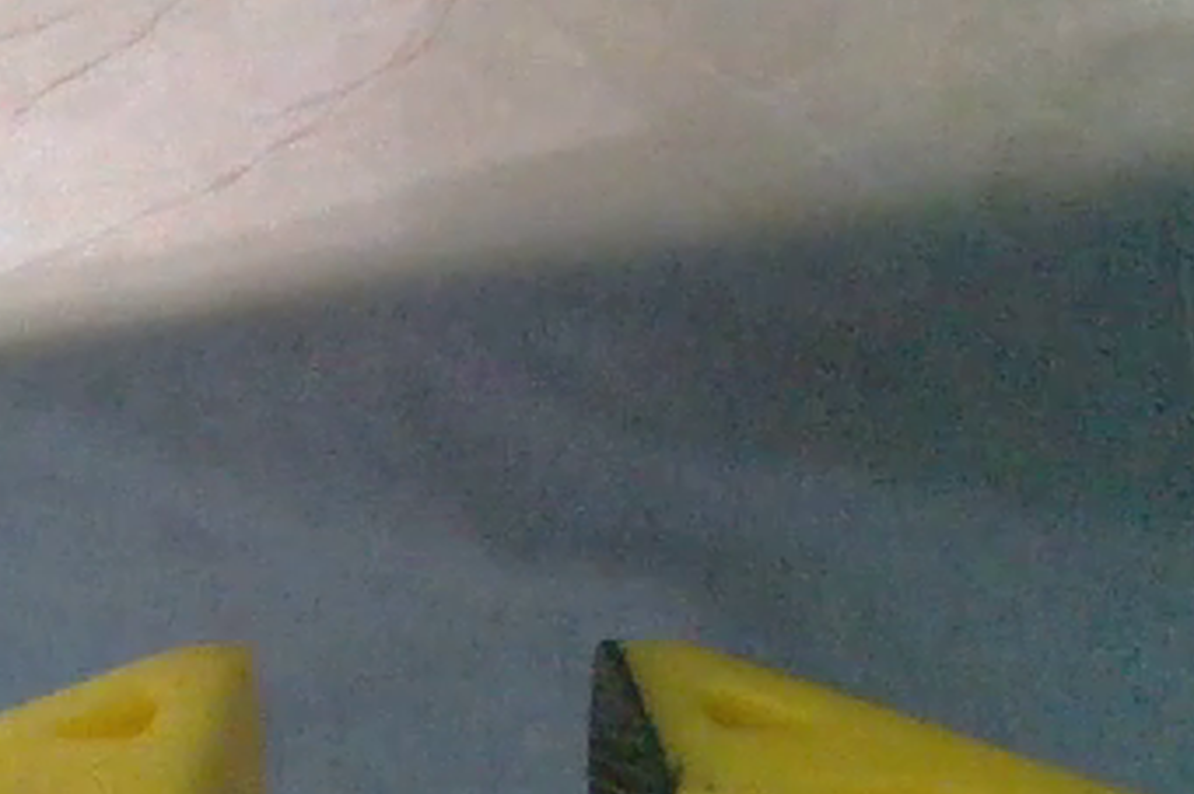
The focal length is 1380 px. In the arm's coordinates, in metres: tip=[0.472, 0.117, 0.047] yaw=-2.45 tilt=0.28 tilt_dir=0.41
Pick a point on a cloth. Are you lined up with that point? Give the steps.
Cloth: pixel (702, 442)
Spot straight below the gripper: (520, 464)
Offset right in the image ≈ 0.015 m
Offset up in the image ≈ 0.004 m
Image right, in the arm's axes = (cos(yaw), sin(yaw)) = (cos(-2.45), sin(-2.45)) = (-0.770, -0.638)
Image up, in the arm's axes = (-sin(yaw), cos(yaw)) = (0.638, -0.770)
Move = offset right × image right + offset up × image up = 0.015 × (-0.770, -0.638) + 0.004 × (0.638, -0.770) = (-0.009, -0.013) m
Target = tip + move = (0.472, 0.117) + (-0.009, -0.013) = (0.463, 0.104) m
Distance to move = √((-0.009)² + (-0.013)²) = 0.016 m
Lined up (within 0.02 m)? 0.016 < 0.02, so yes
